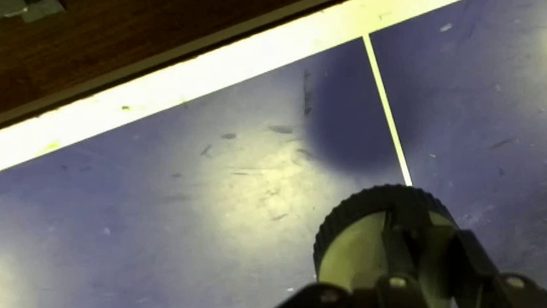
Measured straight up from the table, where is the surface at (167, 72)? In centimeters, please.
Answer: 0.0 cm.
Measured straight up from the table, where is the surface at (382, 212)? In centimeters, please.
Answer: 11.5 cm.
